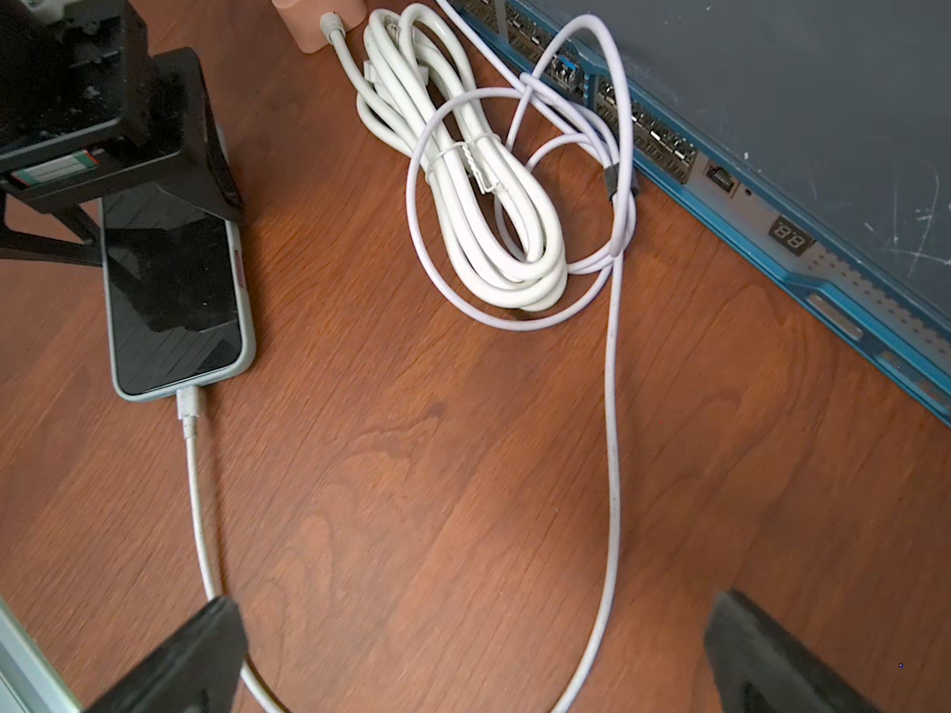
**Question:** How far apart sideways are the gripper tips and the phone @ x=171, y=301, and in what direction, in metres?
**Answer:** left 0.171 metres

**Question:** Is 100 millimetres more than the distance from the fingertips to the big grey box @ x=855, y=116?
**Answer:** nope

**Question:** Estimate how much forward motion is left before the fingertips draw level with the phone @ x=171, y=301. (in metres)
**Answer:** 0.179 metres

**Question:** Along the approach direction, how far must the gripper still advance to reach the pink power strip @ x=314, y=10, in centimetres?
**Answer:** 28.1 centimetres

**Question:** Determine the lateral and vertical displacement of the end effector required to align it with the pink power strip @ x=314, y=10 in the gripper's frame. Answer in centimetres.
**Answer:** left 10.6 centimetres; up 13.1 centimetres

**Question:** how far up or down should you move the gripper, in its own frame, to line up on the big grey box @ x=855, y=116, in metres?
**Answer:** up 0.081 metres

